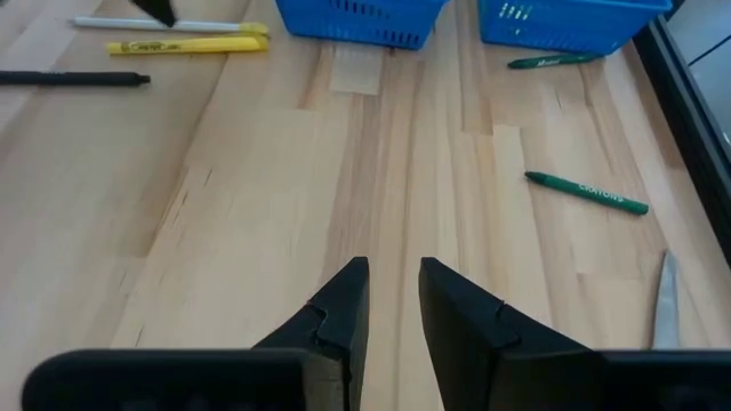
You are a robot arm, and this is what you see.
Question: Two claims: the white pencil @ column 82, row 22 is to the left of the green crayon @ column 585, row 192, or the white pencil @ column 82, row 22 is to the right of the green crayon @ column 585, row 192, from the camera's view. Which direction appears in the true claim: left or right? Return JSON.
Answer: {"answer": "left"}

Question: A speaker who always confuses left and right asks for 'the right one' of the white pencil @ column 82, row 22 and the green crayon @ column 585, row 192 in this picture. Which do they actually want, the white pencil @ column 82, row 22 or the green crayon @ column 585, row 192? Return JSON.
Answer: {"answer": "the white pencil"}

